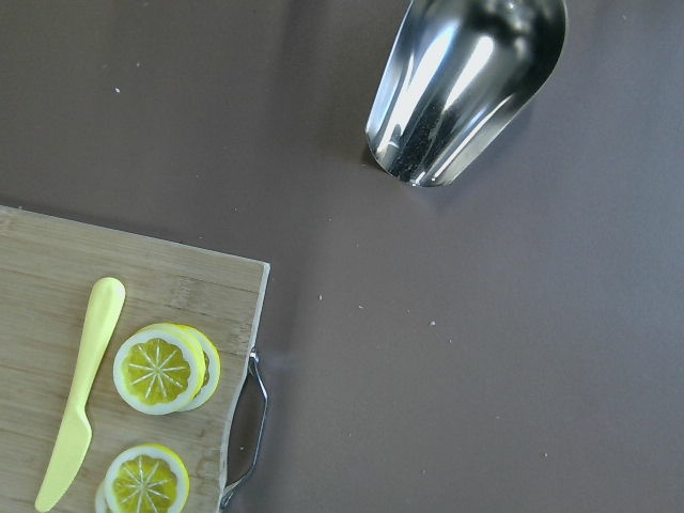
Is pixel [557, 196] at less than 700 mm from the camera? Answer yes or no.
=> Yes
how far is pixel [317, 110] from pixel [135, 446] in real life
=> Approx. 262 mm
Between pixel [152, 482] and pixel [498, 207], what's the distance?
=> Approx. 301 mm
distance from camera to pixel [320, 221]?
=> Approx. 347 mm
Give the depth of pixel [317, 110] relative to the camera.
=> Approx. 345 mm
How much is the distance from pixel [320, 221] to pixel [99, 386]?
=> Approx. 189 mm
